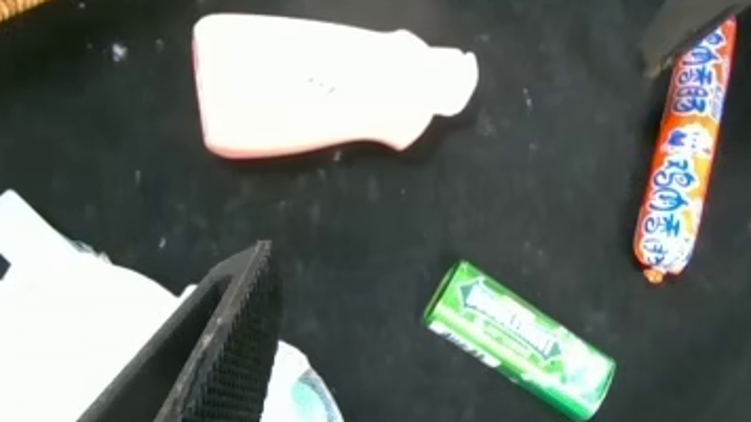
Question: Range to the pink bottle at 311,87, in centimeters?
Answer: 25.9 cm

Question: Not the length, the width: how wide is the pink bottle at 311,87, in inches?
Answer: 1.8 in

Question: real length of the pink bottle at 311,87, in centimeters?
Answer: 11.2 cm

